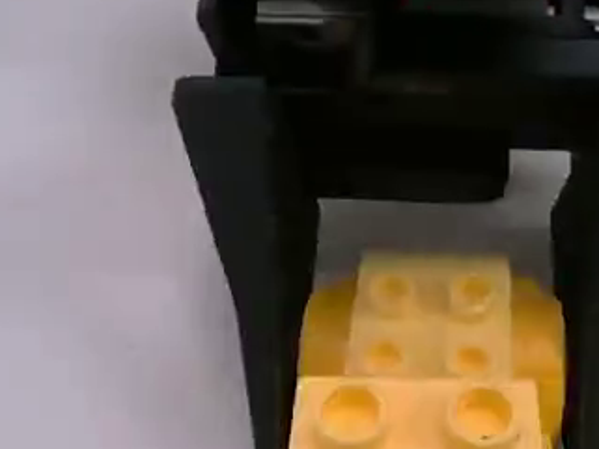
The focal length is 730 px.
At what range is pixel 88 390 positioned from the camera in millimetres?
188

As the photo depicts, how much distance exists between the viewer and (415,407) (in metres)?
0.091

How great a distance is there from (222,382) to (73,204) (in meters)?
0.085

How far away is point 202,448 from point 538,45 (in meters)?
0.116

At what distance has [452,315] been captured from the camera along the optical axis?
0.133 meters

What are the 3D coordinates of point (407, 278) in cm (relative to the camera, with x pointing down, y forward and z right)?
(1.0, 13.9, 2.1)

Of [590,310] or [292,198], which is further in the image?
[292,198]

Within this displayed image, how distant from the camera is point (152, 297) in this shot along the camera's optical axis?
0.207 metres

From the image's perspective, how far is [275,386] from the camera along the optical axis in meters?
0.146

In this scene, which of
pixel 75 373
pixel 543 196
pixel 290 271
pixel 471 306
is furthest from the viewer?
pixel 543 196

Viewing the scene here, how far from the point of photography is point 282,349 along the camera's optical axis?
0.480 ft

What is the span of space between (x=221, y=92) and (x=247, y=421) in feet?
0.261

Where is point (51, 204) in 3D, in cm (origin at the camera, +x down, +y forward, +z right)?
(-0.6, 23.8, -7.5)

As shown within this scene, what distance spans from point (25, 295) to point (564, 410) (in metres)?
0.148

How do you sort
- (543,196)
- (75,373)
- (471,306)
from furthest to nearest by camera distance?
(543,196) → (75,373) → (471,306)

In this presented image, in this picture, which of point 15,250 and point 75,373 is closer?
point 75,373

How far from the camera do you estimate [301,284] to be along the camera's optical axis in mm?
164

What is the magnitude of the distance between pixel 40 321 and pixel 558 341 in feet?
0.451

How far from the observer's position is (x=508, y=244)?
203 millimetres

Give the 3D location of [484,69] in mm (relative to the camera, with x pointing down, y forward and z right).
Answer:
(-29, 136, 35)

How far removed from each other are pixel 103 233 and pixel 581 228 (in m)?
0.139

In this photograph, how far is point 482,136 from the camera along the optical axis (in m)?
0.172
